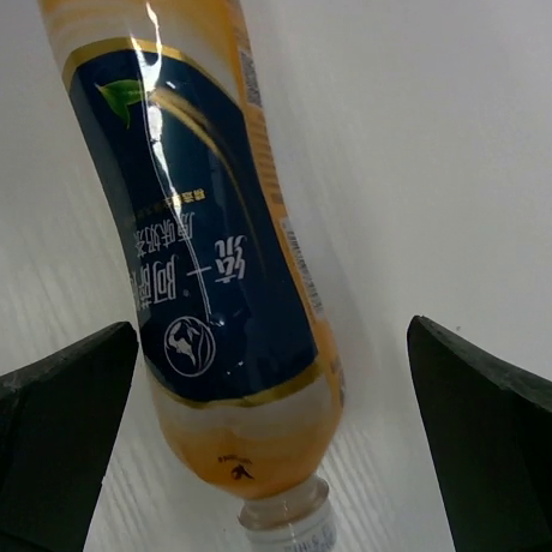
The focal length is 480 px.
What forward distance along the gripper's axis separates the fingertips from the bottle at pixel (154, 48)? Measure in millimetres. 58 mm
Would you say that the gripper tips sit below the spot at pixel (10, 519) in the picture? no
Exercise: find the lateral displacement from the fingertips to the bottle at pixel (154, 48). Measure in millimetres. 34 mm left
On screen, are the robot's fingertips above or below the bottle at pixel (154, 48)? below
